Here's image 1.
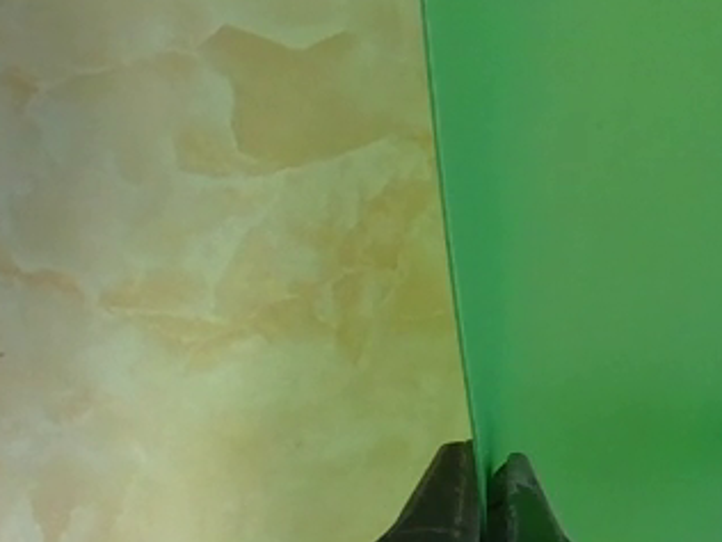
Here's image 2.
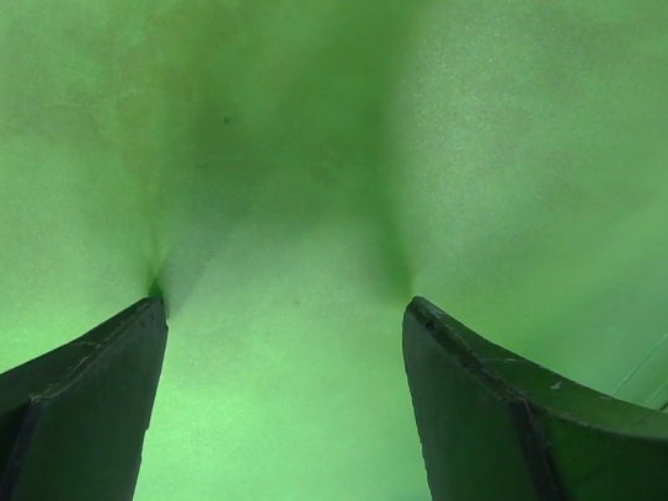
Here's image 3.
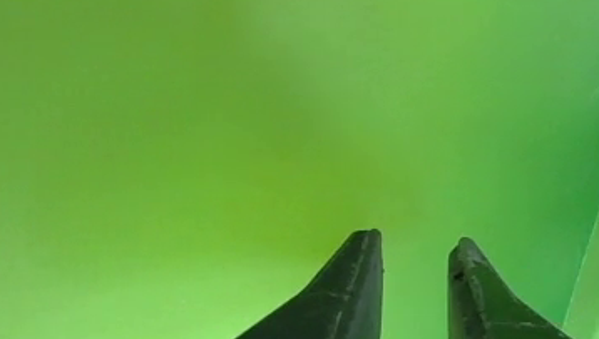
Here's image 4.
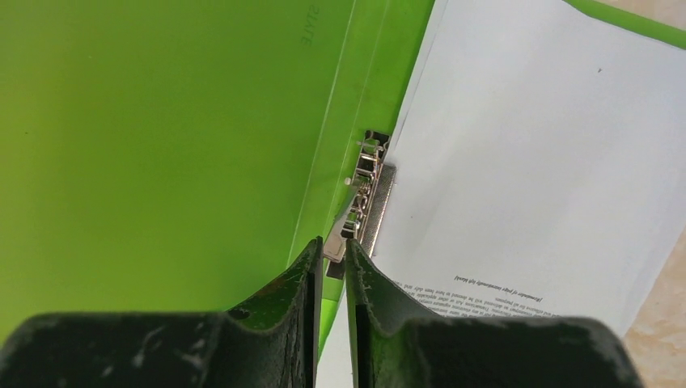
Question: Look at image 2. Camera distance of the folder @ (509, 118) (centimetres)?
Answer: 12.5

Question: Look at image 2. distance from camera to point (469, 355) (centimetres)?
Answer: 10.3

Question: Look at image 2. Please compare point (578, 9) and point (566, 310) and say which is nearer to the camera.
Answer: point (578, 9)

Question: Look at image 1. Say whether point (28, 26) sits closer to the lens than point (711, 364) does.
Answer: Yep.

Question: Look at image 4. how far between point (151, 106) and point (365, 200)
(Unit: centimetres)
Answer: 13.8

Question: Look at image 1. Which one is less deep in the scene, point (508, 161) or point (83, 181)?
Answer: point (83, 181)

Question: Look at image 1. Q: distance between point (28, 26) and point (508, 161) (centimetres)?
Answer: 10.6

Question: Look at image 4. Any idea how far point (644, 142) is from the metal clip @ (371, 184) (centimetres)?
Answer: 17.9

